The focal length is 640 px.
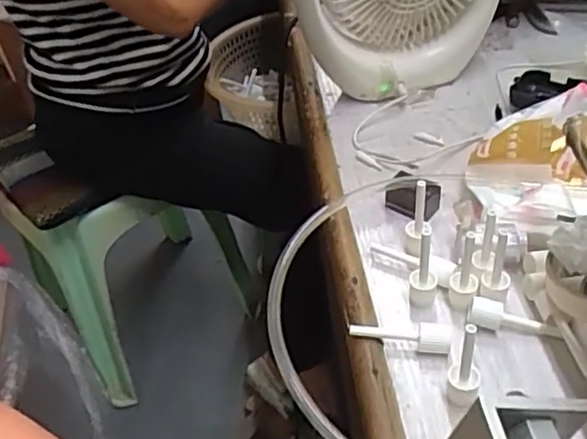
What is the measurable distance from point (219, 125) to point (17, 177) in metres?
0.320

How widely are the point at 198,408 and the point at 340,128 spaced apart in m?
0.855

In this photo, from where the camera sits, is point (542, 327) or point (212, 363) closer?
point (542, 327)

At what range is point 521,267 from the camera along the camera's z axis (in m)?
0.451

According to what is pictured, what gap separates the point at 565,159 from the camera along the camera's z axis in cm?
49.3

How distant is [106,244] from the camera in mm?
1028

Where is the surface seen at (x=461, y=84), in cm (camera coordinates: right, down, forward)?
(17.2, -13.8, 63.9)

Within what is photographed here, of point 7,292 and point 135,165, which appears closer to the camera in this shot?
point 7,292

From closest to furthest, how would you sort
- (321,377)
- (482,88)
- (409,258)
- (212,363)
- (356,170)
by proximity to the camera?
(409,258) < (356,170) < (482,88) < (321,377) < (212,363)

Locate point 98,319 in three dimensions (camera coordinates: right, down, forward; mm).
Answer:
(-320, 164, 1102)

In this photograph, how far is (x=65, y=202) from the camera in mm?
958

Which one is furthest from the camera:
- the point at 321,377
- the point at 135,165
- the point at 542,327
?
the point at 321,377

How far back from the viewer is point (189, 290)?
1.428m

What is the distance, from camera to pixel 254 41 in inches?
45.22

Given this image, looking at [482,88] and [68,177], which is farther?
[68,177]

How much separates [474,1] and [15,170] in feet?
2.428

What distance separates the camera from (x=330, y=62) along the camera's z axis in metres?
0.621

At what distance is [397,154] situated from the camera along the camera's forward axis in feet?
1.890

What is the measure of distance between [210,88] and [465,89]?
491 mm

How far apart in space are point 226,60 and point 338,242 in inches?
30.72

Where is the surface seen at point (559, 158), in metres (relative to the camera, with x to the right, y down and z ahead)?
(0.212, -0.048, 0.495)

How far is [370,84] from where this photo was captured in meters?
0.615

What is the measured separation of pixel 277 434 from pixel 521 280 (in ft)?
2.538
